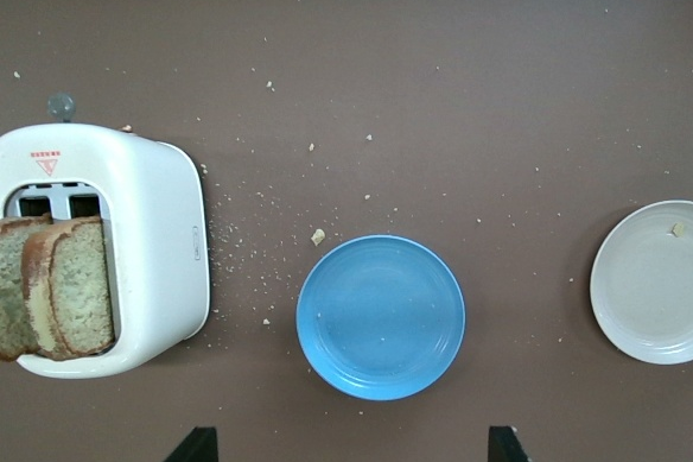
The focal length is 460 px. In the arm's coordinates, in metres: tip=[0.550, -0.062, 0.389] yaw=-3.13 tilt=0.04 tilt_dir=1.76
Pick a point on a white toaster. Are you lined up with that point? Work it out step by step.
White toaster: pixel (62, 169)
Spot straight below the gripper: (372, 272)
Error right in the image ≈ -0.254 m
Error up in the image ≈ 0.116 m
Image right, in the arm's axes = (cos(yaw), sin(yaw)) = (cos(-3.13), sin(-3.13)) = (-1.000, -0.012)
Image up, in the arm's axes = (-sin(yaw), cos(yaw)) = (0.012, -1.000)
Move = error right × image right + error up × image up = -0.254 × (-1.000, -0.012) + 0.116 × (0.012, -1.000) = (0.255, -0.113) m
Target = tip + move = (0.550, -0.062) + (0.255, -0.113) = (0.805, -0.175) m
Length of the move = √(0.255² + (-0.113)²) = 0.279 m
Lined up (within 0.02 m)? 0.279 ≥ 0.02, so no
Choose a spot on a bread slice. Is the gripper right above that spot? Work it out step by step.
Bread slice: pixel (67, 298)
Spot straight below the gripper: (372, 272)
Error right in the image ≈ -0.226 m
Error up in the image ≈ 0.016 m (as if seen from straight overhead; perspective puts the point's pixel below the landing spot)
Image right, in the arm's axes = (cos(yaw), sin(yaw)) = (cos(-3.13), sin(-3.13)) = (-1.000, -0.012)
Image up, in the arm's axes = (-sin(yaw), cos(yaw)) = (0.012, -1.000)
Move = error right × image right + error up × image up = -0.226 × (-1.000, -0.012) + 0.016 × (0.012, -1.000) = (0.226, -0.013) m
Target = tip + move = (0.550, -0.062) + (0.226, -0.013) = (0.776, -0.075) m
Length of the move = √(0.226² + (-0.013)²) = 0.226 m
Lined up (within 0.02 m)? 0.226 ≥ 0.02, so no
